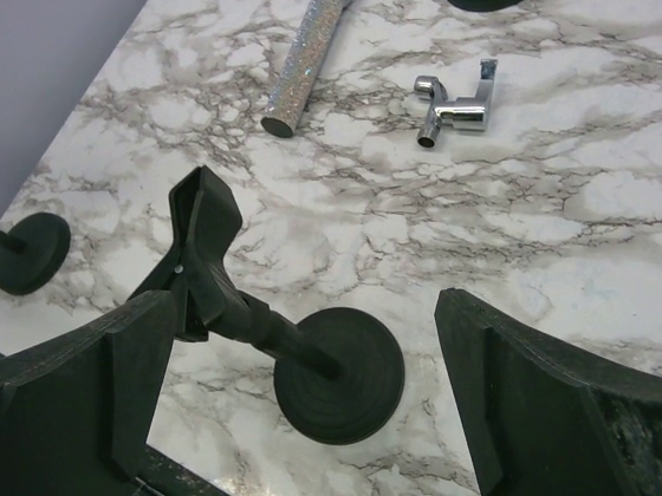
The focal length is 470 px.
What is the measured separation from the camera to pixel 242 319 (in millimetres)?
204

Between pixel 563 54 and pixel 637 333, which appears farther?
pixel 563 54

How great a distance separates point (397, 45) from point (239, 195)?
0.810ft

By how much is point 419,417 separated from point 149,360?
27.4 cm

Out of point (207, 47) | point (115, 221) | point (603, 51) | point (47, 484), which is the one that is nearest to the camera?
point (47, 484)

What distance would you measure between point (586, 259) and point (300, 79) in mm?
336

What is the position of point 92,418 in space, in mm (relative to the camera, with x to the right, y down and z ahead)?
(-50, 36, 96)

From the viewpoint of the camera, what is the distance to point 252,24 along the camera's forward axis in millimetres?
628

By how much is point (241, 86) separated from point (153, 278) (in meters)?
0.440

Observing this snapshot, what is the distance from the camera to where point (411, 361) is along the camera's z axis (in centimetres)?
37.3

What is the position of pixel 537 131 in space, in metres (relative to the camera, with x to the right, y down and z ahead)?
(0.188, -0.106, 0.421)

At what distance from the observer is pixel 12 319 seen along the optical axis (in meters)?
0.541

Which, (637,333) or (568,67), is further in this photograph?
(568,67)

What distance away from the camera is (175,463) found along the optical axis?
404 millimetres

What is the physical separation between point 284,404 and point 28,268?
0.378 metres

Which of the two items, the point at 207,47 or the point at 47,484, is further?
the point at 207,47

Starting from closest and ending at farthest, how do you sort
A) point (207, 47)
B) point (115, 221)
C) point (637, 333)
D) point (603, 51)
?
point (637, 333)
point (603, 51)
point (115, 221)
point (207, 47)

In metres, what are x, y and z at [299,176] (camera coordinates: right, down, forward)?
(-0.033, -0.075, 0.489)

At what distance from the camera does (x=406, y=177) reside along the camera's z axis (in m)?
0.446

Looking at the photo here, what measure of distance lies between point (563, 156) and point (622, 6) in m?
0.182

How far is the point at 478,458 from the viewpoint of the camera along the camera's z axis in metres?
0.114

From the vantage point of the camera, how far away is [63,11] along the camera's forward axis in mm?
680

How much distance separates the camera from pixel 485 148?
17.00 inches
